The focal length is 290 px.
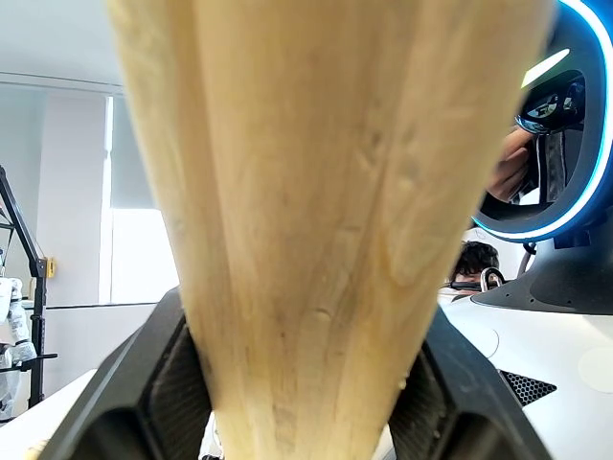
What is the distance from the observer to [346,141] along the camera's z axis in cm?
4.5

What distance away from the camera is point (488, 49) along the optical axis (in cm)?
4.2

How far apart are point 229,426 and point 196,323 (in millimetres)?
32

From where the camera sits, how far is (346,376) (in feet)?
0.201

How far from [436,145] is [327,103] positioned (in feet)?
0.061

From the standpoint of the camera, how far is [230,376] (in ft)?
0.209

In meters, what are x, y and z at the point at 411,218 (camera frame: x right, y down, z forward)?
(0.018, -0.005, 0.050)

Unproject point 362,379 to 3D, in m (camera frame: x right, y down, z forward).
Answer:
(0.012, 0.027, 0.062)

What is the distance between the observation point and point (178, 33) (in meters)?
0.042

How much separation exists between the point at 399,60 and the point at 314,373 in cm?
5.7

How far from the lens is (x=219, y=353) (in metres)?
0.062

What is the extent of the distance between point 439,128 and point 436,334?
0.132ft

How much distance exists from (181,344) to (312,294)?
28mm

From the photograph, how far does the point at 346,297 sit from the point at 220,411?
0.044 m

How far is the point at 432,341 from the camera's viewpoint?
60 mm

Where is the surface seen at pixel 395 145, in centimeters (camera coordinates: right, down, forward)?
(1.4, -1.7, 4.6)

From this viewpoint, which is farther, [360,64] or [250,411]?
[250,411]

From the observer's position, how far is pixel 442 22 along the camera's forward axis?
0.040m

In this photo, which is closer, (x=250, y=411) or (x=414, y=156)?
(x=414, y=156)

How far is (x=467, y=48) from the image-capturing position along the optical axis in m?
0.041
